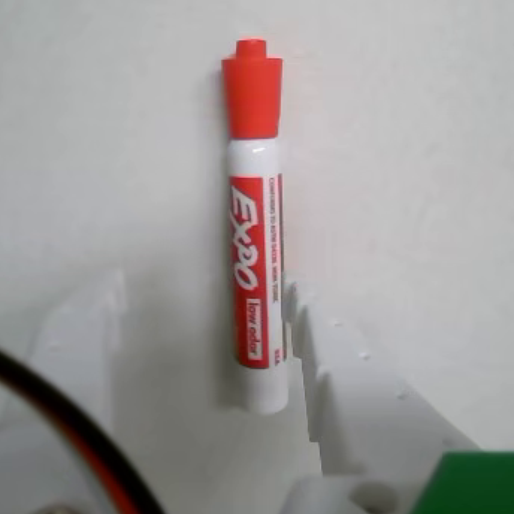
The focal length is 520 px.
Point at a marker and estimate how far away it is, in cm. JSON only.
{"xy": [253, 73], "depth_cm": 13.8}
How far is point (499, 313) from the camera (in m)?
0.17
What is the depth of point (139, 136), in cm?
16.2
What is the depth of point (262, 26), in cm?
15.3
